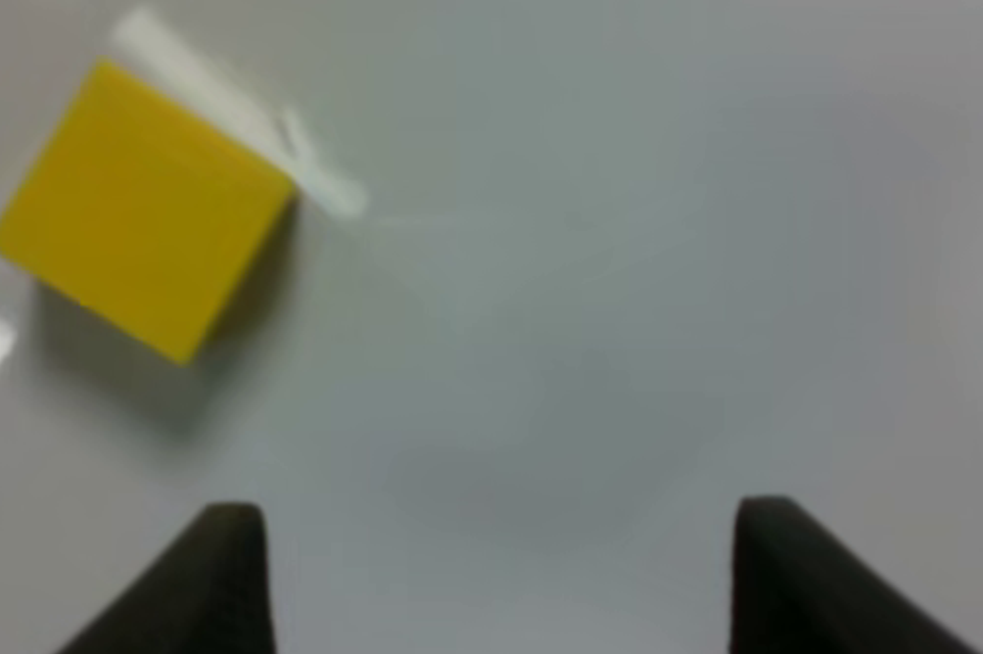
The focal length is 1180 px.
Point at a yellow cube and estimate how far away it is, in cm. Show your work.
Location: (145, 214)
Endpoints: (44, 151), (241, 275)
Apparent size = sqrt((241 - 44)^2 + (275 - 151)^2) = 233 px
True size ≈ 4.4 cm
Depth = focal length * true size / apparent size = 1180 * 4.4 / 233 = 22.3 cm
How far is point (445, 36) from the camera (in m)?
0.27
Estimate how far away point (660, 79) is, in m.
0.27
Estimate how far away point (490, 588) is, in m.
0.27
